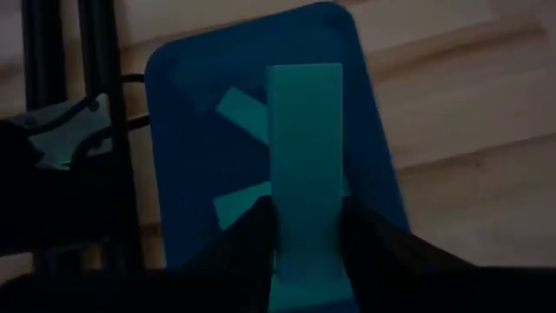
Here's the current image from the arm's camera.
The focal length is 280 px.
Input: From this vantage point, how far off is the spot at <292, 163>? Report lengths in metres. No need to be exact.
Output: The camera is 0.09 metres from the spot at <292, 163>.
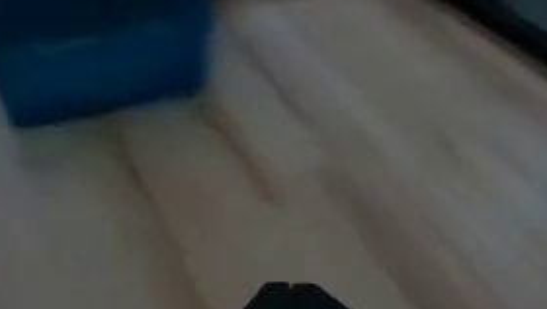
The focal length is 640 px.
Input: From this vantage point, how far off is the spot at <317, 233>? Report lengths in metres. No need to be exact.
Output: The camera is 0.42 metres from the spot at <317, 233>.
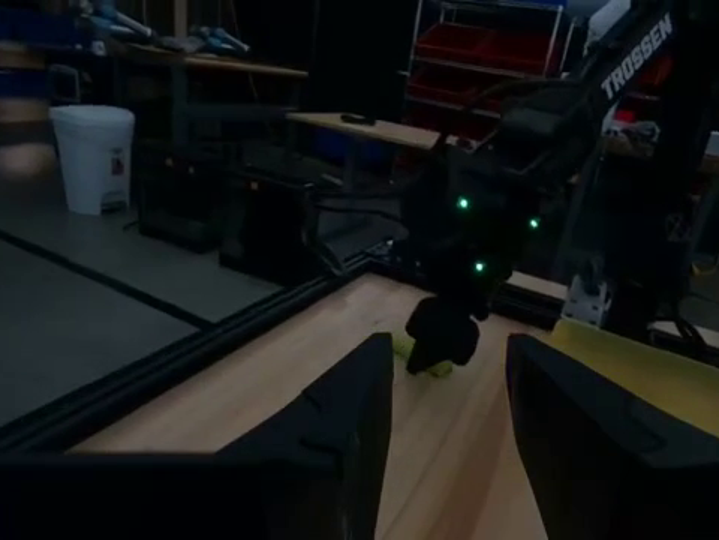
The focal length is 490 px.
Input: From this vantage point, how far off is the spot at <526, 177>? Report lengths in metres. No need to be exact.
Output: The camera is 0.38 metres from the spot at <526, 177>.
